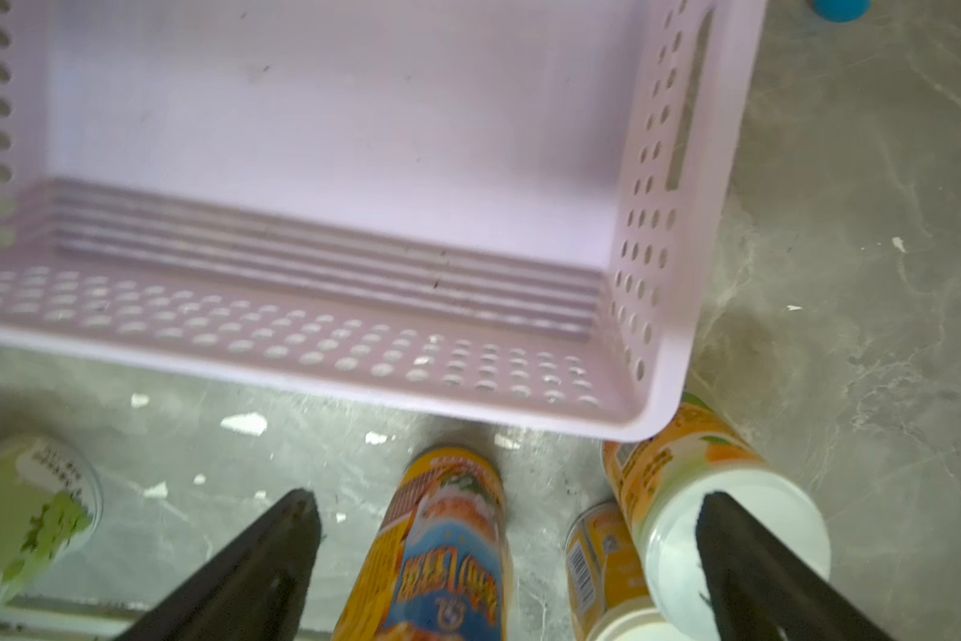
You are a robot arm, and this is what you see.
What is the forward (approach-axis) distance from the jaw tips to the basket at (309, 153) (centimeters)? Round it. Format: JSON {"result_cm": 17}
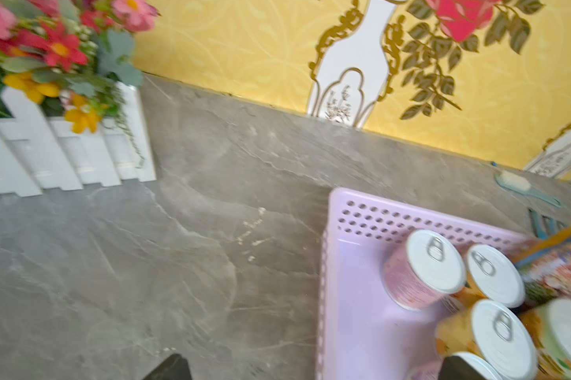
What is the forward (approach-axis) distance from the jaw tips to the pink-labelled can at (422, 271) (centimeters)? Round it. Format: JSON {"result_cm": 17}
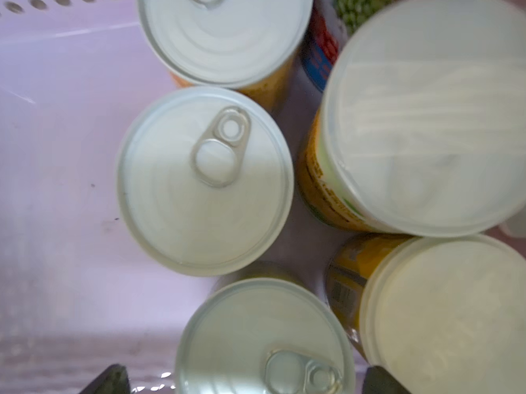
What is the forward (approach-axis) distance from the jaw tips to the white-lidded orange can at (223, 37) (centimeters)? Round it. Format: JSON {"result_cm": 7}
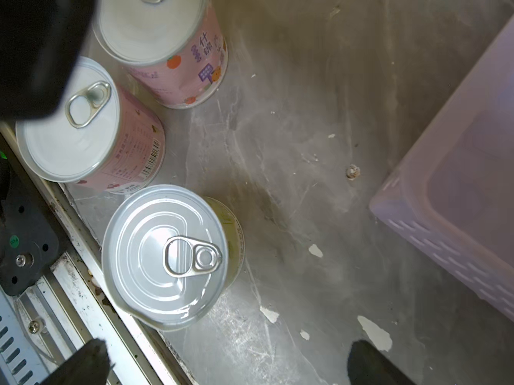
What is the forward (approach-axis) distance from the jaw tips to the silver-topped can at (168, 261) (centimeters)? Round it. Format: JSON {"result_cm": 5}
